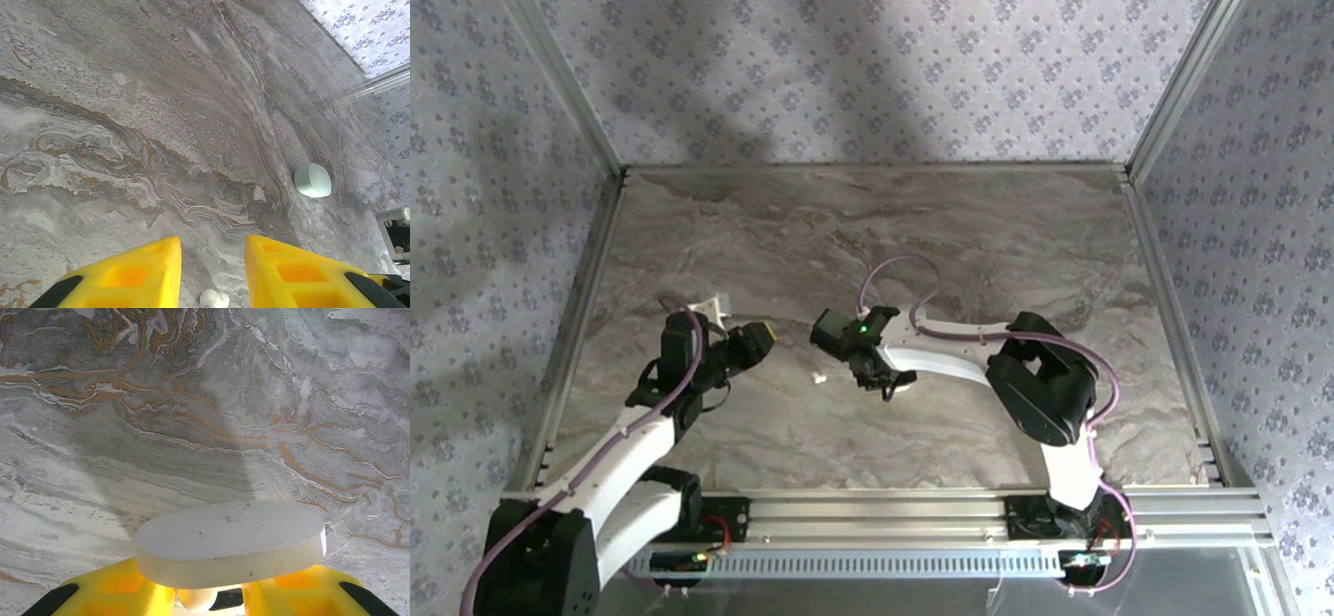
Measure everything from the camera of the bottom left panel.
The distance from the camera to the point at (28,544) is 4 inches.
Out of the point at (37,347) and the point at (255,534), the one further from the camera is the point at (37,347).
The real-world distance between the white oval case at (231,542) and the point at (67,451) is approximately 3 inches.
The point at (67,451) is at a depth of 4 inches.
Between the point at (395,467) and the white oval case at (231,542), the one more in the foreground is the white oval case at (231,542).
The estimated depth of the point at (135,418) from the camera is 4 inches.
